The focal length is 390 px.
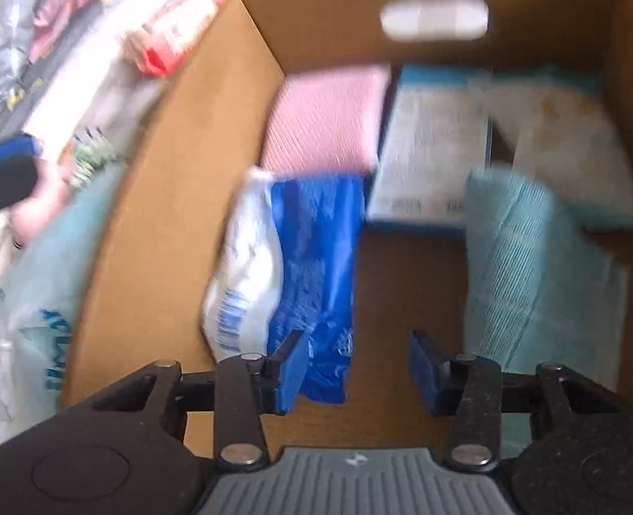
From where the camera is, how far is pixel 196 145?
21.0 centimetres

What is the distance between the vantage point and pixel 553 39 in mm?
203

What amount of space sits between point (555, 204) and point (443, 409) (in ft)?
0.383

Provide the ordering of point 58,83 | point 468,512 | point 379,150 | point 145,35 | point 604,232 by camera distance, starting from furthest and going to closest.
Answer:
point 58,83, point 145,35, point 379,150, point 604,232, point 468,512

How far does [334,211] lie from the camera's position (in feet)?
0.696

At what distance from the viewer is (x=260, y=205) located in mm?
228

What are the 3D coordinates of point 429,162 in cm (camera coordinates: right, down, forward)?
(6.1, -5.2, 20.3)

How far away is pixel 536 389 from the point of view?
0.252 feet

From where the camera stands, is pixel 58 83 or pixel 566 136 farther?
pixel 58 83

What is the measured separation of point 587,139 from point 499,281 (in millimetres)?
99

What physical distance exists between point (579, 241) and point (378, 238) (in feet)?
0.357

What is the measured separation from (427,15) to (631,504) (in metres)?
0.275

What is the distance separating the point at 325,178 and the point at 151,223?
9.9 centimetres

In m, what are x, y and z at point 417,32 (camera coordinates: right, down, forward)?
(0.067, -0.157, 0.236)

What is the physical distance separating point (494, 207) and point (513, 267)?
0.028 meters

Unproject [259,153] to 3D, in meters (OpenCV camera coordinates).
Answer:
(-0.040, -0.071, 0.262)

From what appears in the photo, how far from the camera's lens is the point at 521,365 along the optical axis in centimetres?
13.4

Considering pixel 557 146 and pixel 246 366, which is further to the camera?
pixel 557 146

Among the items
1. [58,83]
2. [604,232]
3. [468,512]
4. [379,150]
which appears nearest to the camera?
[468,512]

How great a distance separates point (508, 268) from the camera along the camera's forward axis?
146 mm

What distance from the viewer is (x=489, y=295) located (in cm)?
14.8

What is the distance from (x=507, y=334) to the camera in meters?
0.139

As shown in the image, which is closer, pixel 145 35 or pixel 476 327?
pixel 476 327
